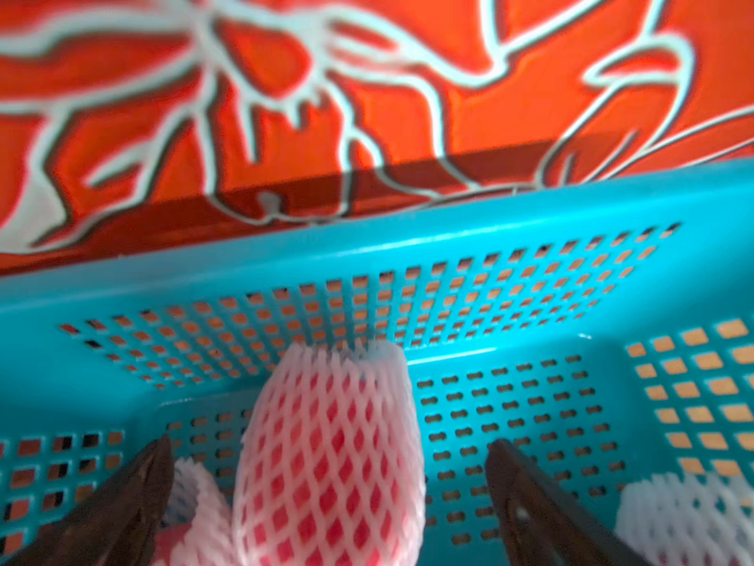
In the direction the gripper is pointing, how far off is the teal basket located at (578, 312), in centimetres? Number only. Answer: 8.8
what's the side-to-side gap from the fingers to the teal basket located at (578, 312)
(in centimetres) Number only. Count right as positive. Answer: 14.0
